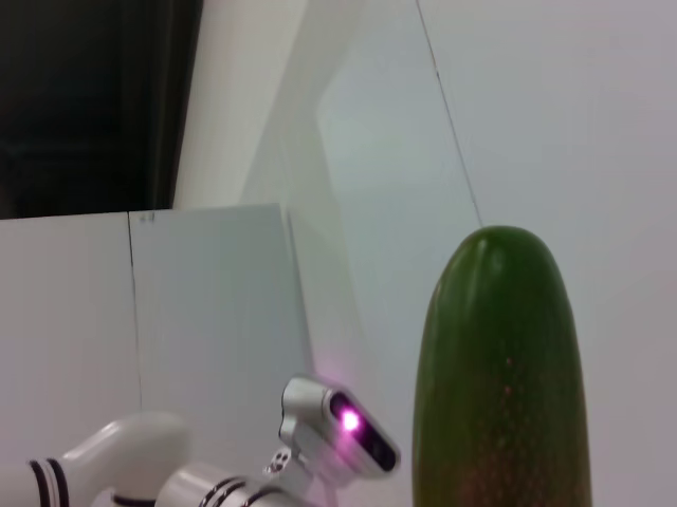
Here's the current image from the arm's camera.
| distance from camera to the point at (343, 174) | 117 cm |
| distance from camera to the point at (38, 71) | 394 cm |
| distance from camera to the point at (485, 108) | 72 cm |
| distance from camera to the point at (296, 210) | 149 cm |
| distance from camera to the point at (342, 277) | 121 cm |
| distance from camera to the point at (275, 246) | 160 cm |
